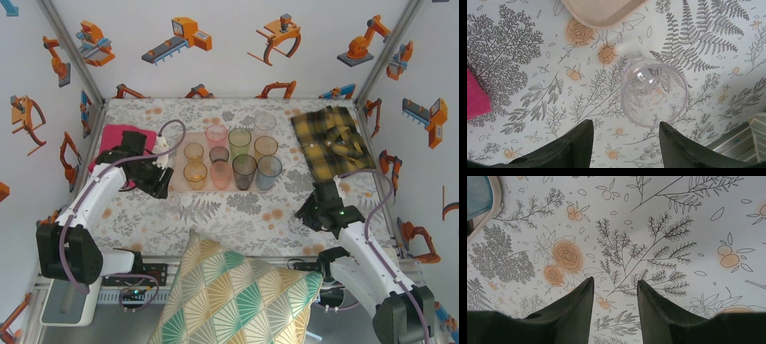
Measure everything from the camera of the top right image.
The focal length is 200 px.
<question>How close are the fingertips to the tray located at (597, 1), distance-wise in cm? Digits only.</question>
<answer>13.4</answer>
